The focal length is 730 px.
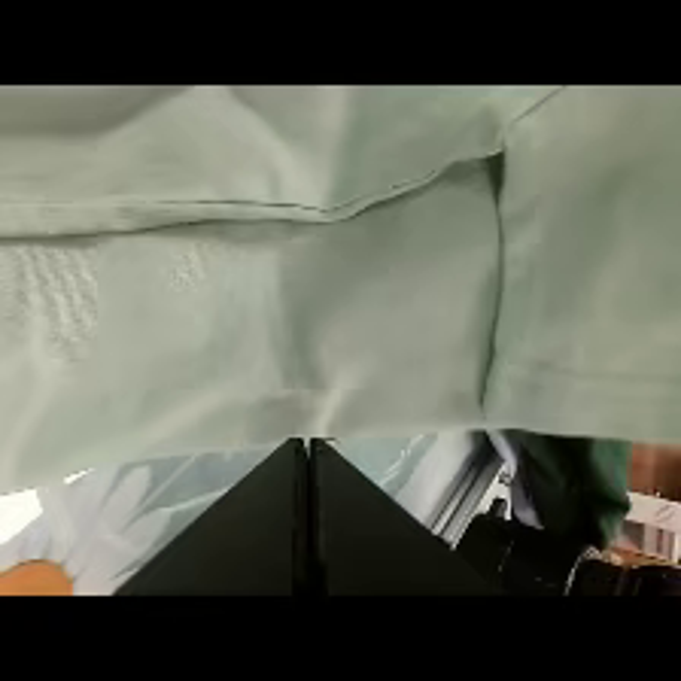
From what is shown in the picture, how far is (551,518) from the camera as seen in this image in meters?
0.55

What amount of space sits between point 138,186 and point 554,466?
0.40m

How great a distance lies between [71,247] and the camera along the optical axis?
8.49 inches

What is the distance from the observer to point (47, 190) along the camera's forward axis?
206mm

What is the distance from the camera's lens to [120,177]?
0.736ft

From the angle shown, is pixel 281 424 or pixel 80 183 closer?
pixel 80 183

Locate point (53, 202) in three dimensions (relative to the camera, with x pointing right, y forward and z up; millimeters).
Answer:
(-75, 208, 43)

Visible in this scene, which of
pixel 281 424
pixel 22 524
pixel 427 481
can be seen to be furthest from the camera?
pixel 427 481

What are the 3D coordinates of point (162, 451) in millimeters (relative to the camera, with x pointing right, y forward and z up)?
(-54, 255, -35)

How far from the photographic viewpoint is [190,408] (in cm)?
26.3

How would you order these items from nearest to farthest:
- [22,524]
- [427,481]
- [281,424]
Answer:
[22,524] < [281,424] < [427,481]

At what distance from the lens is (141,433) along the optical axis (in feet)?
0.81

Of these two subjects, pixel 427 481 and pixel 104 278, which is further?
pixel 427 481

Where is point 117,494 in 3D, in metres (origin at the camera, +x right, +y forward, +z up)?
(-0.066, 0.242, -0.047)

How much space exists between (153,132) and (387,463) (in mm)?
227

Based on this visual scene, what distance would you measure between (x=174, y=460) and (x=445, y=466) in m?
0.24

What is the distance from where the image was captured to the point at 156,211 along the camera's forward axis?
0.779ft

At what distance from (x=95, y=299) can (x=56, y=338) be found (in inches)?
0.69

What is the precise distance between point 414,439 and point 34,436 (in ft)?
0.81

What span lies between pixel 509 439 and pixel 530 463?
36mm

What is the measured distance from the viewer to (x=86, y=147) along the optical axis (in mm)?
213

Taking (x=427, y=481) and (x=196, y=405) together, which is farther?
(x=427, y=481)

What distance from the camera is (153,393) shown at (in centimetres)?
24.9
